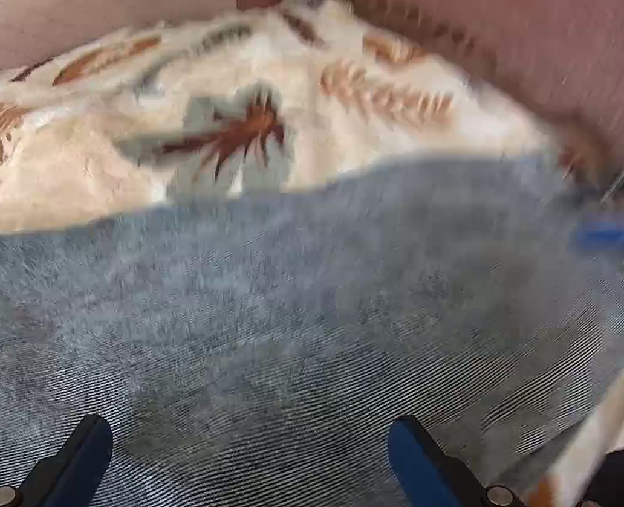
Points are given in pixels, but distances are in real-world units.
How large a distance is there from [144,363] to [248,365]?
0.036 meters

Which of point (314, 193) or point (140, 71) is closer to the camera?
point (314, 193)

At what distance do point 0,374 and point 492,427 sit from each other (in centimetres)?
19.3

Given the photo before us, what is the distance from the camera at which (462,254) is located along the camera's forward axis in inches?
6.82

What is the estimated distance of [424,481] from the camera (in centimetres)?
7.8

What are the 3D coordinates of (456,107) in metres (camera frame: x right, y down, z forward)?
(0.155, -0.156, 0.350)

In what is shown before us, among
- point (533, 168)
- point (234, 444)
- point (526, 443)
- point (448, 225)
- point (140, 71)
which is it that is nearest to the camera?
point (234, 444)

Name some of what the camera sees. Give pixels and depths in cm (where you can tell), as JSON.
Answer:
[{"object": "pink sofa", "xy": [520, 17]}, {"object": "cream blanket", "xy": [104, 157], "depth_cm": 20.0}]

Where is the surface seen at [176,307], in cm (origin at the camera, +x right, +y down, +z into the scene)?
(-5.0, 1.9, 12.9)

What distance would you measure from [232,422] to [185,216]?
0.320 feet

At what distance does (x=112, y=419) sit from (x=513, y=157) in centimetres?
29.4

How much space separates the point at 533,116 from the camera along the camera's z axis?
0.402m

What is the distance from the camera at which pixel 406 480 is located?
0.087m

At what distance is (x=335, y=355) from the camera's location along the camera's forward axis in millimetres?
125

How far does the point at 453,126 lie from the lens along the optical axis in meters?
0.314

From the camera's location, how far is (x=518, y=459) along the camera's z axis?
0.115m

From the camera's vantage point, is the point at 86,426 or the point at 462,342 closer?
the point at 86,426

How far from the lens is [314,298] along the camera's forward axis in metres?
0.139
